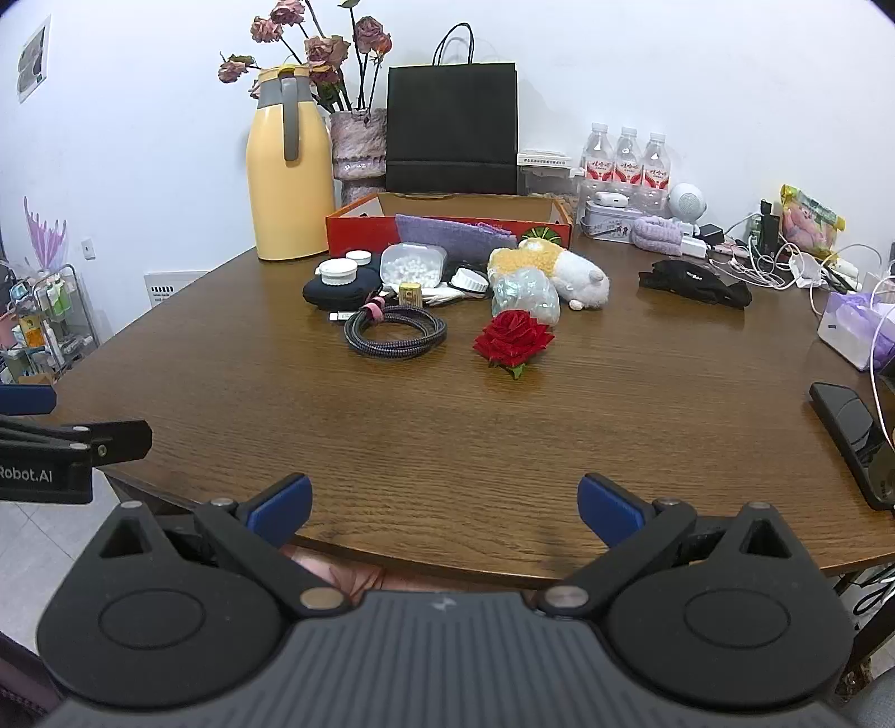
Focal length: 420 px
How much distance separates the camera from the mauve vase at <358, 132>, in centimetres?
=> 70.0cm
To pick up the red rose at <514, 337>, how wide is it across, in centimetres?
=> 4.2cm
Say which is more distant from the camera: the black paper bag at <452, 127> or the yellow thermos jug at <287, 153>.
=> The black paper bag
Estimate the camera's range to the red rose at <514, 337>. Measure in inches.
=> 12.8in
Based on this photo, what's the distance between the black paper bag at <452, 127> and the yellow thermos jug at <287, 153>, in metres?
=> 0.330m
